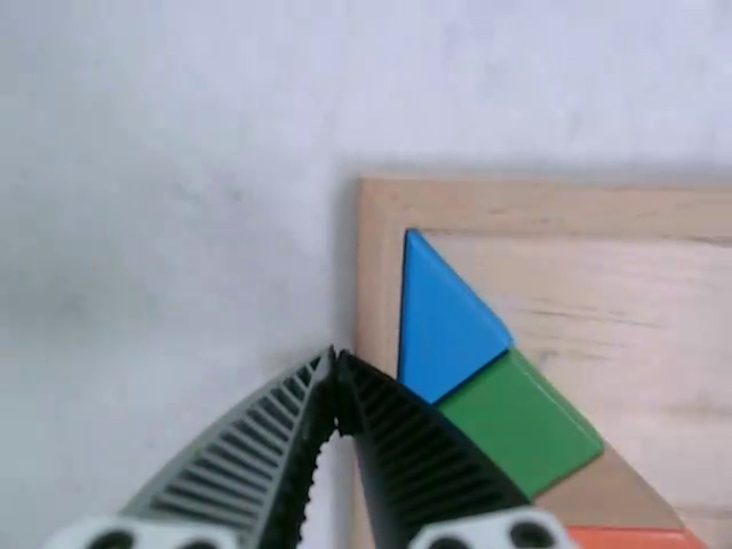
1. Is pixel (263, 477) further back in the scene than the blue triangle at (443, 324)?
nope
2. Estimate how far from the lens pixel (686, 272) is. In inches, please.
about 4.4 in
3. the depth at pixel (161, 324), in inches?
about 4.7 in
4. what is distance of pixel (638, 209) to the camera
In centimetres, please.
about 10.3 cm
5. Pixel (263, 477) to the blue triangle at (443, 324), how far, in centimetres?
about 4.7 cm
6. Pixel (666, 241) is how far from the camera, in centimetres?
about 11.0 cm
